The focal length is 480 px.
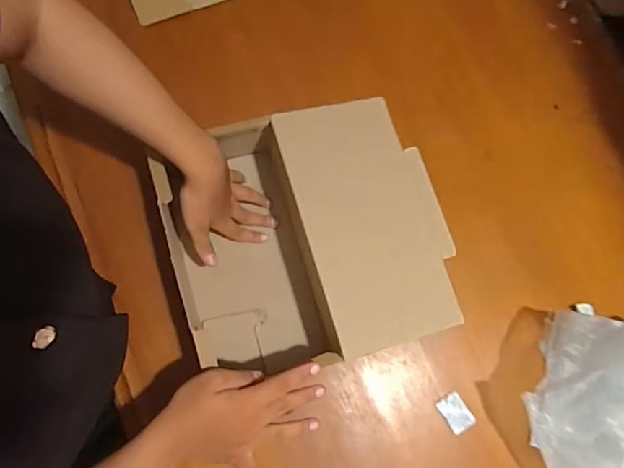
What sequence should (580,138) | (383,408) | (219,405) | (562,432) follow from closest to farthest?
(219,405)
(562,432)
(383,408)
(580,138)

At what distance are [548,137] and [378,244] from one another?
30.2 centimetres

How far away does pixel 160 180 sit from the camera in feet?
1.608

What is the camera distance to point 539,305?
601 mm

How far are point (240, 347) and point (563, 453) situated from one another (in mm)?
344

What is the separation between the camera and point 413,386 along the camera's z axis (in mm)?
570

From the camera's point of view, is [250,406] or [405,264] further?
[405,264]

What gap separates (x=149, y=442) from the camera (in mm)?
401

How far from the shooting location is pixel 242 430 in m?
0.435

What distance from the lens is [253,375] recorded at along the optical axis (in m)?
0.470

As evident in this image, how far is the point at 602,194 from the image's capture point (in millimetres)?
641

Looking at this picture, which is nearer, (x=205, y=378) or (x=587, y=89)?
(x=205, y=378)

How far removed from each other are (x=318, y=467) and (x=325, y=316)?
7.21 inches

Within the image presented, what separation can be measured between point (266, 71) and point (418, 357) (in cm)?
41.3

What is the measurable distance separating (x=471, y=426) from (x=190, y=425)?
0.329 metres

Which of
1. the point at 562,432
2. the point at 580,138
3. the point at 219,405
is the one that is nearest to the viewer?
the point at 219,405

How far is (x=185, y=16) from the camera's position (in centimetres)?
62.9

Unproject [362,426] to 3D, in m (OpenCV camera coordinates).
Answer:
(0.057, 0.219, 0.555)

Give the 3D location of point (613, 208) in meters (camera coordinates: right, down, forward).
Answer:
(0.381, -0.033, 0.638)

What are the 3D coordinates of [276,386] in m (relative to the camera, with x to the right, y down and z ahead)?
(-0.033, 0.143, 0.450)

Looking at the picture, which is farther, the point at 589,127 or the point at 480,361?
the point at 589,127

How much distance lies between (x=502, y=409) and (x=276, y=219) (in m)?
0.344

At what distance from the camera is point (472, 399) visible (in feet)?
1.883
